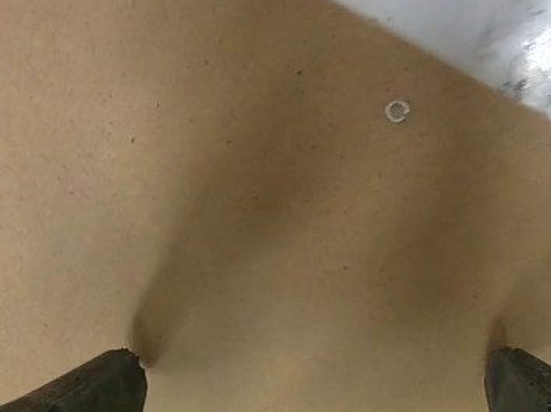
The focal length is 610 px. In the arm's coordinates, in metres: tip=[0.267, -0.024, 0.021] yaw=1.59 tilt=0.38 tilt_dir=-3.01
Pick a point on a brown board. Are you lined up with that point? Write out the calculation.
Brown board: pixel (126, 139)
Spot straight below the gripper: (317, 341)
Gap right in the picture ≈ -0.039 m
Gap up in the picture ≈ 0.054 m
Picture right, in the arm's axes = (cos(yaw), sin(yaw)) = (cos(1.59), sin(1.59)) = (-0.019, 1.000)
Picture up, in the arm's axes = (-sin(yaw), cos(yaw)) = (-1.000, -0.019)
Move = gap right × picture right + gap up × picture up = -0.039 × (-0.019, 1.000) + 0.054 × (-1.000, -0.019) = (-0.053, -0.040) m
Target = tip + move = (0.267, -0.024) + (-0.053, -0.040) = (0.214, -0.064) m
Length of the move = √((-0.053)² + (-0.040)²) = 0.066 m
Lined up (within 0.02 m)? 0.066 ≥ 0.02, so no
